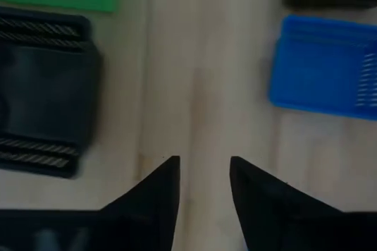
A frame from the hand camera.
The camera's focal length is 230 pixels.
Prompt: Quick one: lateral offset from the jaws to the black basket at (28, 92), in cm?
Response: Probably 25.0 centimeters to the left.

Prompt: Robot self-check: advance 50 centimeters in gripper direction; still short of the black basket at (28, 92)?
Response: no

